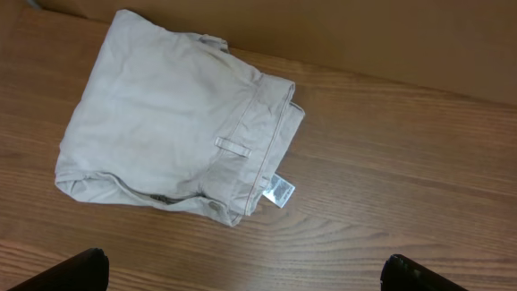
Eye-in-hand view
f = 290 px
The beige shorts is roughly 11.1 in across.
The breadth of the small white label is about 1.4 in.
